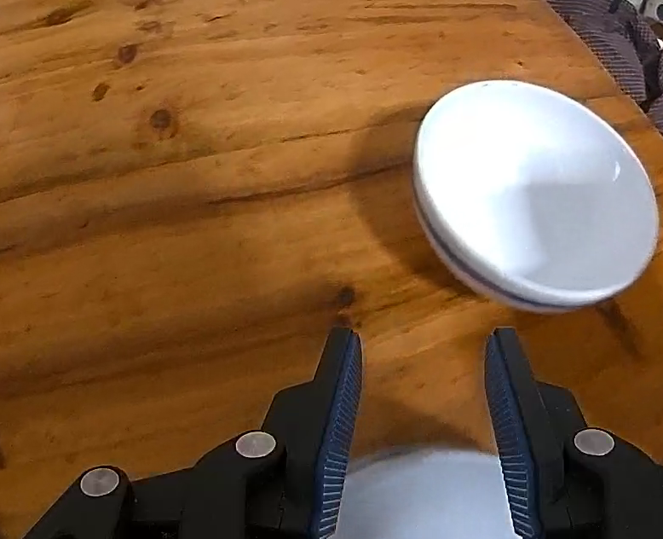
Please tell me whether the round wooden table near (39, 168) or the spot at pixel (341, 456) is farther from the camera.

The round wooden table near (39, 168)

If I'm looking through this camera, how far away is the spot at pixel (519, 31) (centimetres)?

About 34.9cm

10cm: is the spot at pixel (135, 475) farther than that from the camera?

Yes

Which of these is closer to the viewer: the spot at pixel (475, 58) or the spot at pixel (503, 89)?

The spot at pixel (503, 89)

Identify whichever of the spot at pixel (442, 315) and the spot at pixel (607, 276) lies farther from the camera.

The spot at pixel (442, 315)

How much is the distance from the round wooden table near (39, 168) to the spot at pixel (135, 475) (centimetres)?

About 16.2cm

